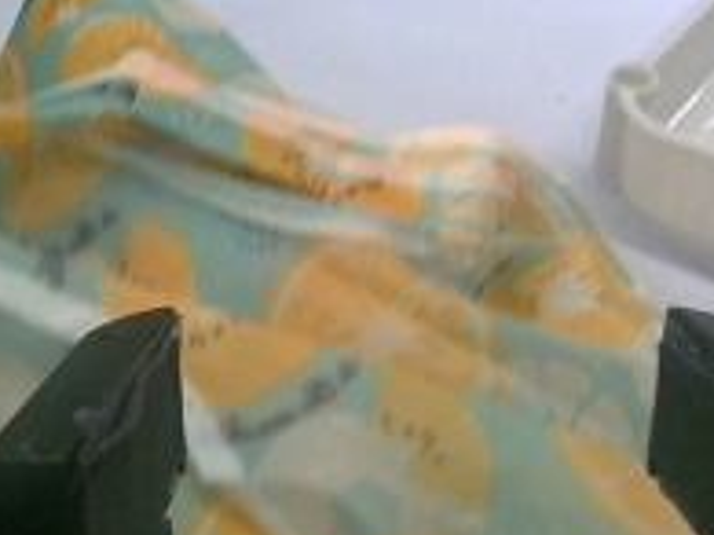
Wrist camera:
[request] From the camera's point of view, is point <499, 97> more than 50 cm away?
[reply] Nope
[request] From the camera's point of view, is point <671, 214> more than 55 cm away?
[reply] Nope
[request] From the camera's point of view, is point <71, 379> more than 5.5 cm away?
[reply] Yep
[request] From the camera's point of view, is point <93, 170> more than 40 cm away?
[reply] Nope
